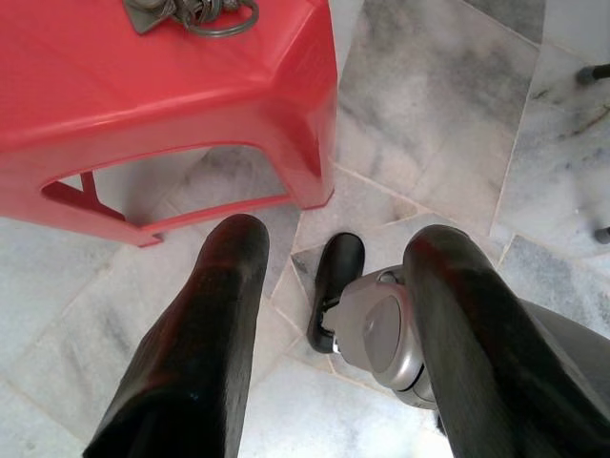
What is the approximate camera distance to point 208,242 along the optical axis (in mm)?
95

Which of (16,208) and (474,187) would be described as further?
(474,187)

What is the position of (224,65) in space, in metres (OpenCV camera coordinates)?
(-0.040, -0.080, 0.186)

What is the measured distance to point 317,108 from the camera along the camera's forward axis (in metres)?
0.252

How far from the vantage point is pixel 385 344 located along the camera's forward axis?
0.902ft

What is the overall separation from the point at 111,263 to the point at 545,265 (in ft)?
2.404

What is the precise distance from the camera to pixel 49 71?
18.5 cm

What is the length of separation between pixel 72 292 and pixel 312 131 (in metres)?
0.553

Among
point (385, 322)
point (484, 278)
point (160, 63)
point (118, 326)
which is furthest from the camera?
point (118, 326)

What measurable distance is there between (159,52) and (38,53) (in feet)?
0.191

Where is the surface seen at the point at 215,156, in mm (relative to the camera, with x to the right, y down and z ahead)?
(-151, -124, 640)

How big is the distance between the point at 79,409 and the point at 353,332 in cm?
54.6

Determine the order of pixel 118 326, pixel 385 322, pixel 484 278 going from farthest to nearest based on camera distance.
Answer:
pixel 118 326 → pixel 385 322 → pixel 484 278

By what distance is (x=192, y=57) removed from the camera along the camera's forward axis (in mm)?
185

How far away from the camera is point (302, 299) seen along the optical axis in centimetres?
64.4

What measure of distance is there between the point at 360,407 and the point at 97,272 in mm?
489

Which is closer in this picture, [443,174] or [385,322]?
[385,322]

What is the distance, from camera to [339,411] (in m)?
0.645

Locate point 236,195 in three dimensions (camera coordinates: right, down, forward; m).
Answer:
(-0.116, -0.059, 0.641)

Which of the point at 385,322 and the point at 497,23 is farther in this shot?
the point at 497,23

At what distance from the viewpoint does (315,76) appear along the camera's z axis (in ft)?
0.744

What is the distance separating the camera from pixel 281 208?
0.643 meters

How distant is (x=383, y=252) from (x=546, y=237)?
0.287 m
